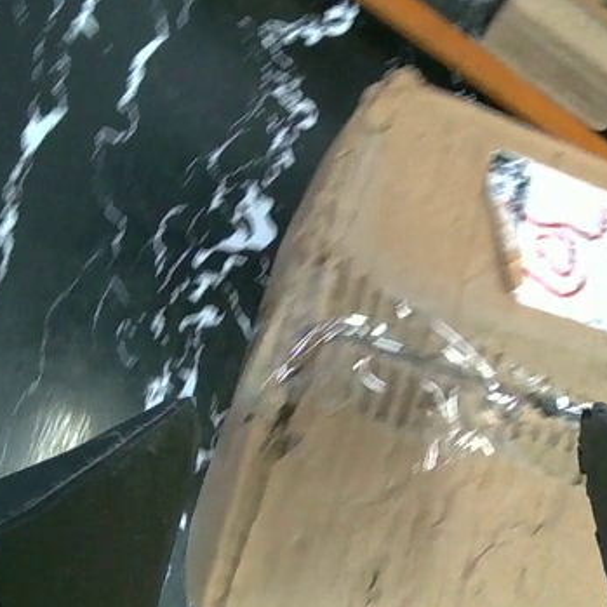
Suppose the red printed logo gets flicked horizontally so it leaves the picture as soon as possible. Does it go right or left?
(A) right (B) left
A

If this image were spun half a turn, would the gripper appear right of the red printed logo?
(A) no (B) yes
B

